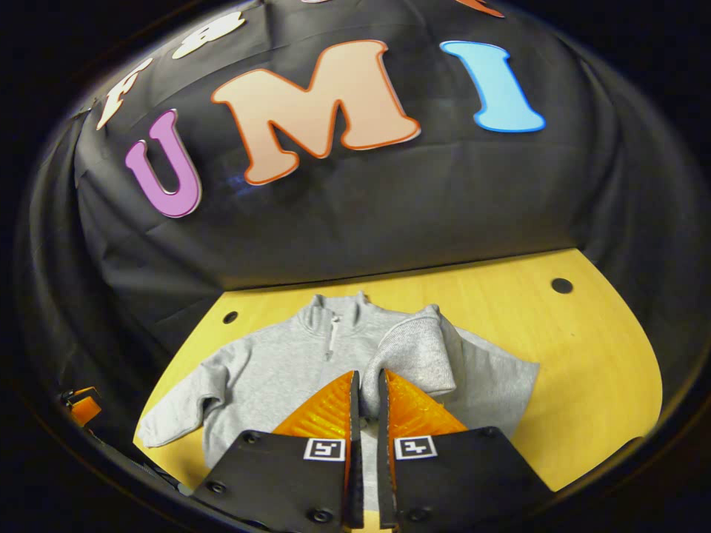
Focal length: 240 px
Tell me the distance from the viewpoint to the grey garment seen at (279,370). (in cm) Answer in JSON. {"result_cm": 40.6}
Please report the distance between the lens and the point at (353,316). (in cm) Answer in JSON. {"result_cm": 47.6}
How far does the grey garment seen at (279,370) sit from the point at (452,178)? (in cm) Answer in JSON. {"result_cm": 55.0}
